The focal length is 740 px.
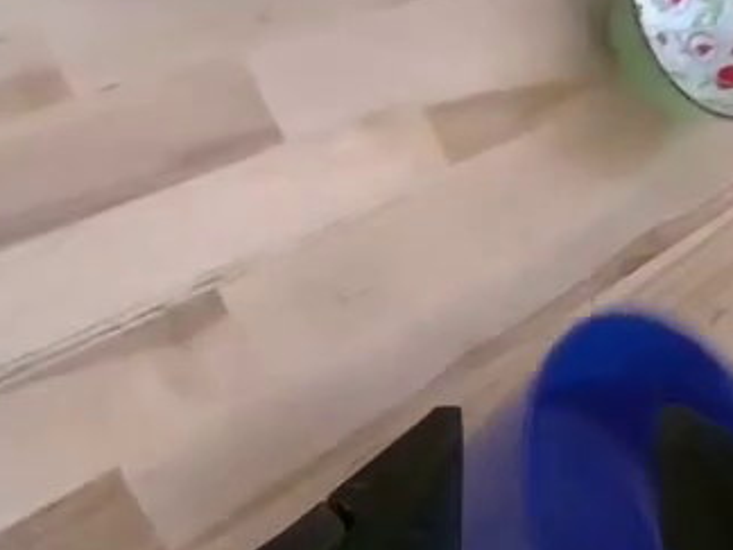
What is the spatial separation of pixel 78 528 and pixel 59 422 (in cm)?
3.9

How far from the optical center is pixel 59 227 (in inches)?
11.75

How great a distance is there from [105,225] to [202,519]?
0.392ft

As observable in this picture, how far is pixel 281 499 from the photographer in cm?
30.6

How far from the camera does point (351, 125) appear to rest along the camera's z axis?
0.350 meters

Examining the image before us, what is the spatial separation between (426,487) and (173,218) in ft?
0.835

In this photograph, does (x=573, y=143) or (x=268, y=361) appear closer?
(x=268, y=361)

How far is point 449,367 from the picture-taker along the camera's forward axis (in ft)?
1.126

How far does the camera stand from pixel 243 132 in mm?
331

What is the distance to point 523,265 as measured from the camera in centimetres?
37.0

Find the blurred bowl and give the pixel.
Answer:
[630,465]

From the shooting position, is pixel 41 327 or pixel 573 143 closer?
pixel 41 327

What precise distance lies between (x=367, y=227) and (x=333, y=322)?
0.155ft

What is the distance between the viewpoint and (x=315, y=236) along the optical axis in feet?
1.092

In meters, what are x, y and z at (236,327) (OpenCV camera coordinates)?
(-0.052, 0.022, 0.313)

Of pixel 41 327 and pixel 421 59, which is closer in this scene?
pixel 41 327

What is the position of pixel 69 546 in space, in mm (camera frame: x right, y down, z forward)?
(-104, 97, 278)

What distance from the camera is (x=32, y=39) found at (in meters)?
0.309
